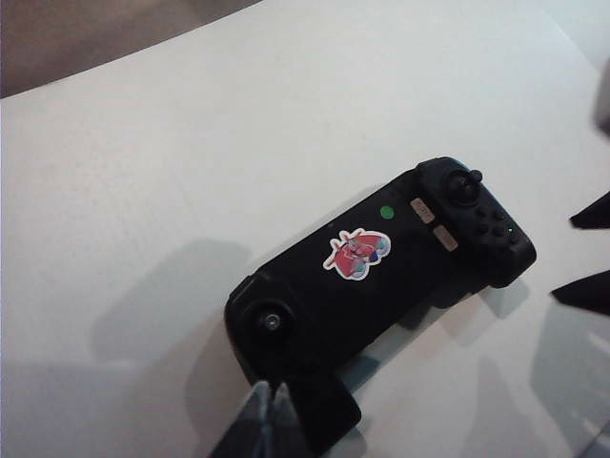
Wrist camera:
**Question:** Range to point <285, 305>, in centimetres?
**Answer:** About 25.5 centimetres

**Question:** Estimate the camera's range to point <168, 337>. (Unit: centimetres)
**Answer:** About 26.9 centimetres

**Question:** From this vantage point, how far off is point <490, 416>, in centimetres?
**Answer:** About 30.6 centimetres

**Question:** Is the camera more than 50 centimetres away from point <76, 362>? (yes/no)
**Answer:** No

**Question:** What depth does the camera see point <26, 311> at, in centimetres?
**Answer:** About 25.2 centimetres

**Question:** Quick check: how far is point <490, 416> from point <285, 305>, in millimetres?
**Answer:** About 173 millimetres

